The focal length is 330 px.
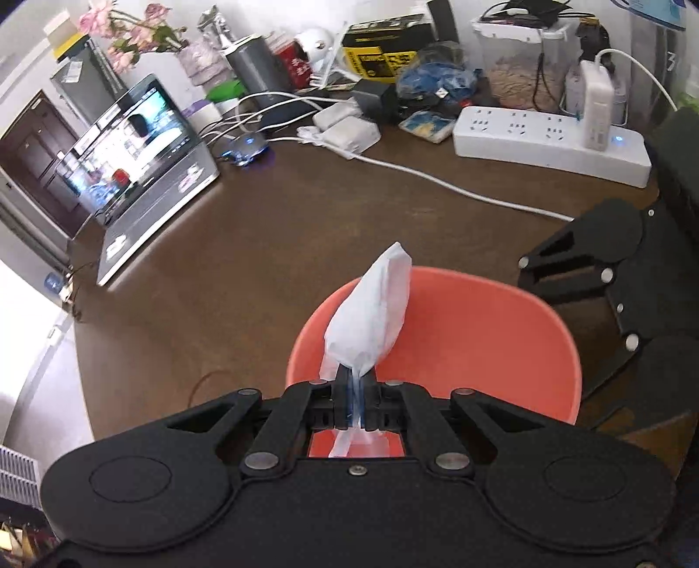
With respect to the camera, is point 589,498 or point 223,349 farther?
point 223,349

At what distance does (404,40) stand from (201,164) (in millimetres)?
416

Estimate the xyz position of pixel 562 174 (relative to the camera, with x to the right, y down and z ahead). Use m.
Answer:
(0.202, -0.110, 0.262)

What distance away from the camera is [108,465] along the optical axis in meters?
0.045

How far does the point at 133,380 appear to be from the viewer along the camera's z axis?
32.0 cm

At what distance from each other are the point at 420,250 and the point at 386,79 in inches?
14.83

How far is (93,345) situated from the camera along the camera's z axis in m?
0.400

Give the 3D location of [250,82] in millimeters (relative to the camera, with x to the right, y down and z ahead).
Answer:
(-201, -382, 498)

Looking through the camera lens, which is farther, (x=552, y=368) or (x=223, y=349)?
(x=223, y=349)

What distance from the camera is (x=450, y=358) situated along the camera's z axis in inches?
7.51

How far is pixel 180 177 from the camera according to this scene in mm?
537

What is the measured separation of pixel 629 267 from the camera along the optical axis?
12.1 centimetres

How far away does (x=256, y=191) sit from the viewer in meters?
0.424

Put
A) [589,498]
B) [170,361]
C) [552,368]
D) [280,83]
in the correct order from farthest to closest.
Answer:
[280,83], [170,361], [552,368], [589,498]

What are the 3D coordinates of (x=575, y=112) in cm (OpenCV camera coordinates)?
(25.2, -20.3, 27.5)

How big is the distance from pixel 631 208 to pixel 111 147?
826mm

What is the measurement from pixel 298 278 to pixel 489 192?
0.653 ft

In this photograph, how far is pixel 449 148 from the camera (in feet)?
1.098

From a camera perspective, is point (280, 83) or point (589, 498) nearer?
point (589, 498)

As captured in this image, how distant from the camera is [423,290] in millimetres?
184

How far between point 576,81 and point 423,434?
0.390 m

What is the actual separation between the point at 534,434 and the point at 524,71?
39.2 cm

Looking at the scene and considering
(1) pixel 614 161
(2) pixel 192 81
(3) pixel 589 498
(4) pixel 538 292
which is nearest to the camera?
(3) pixel 589 498
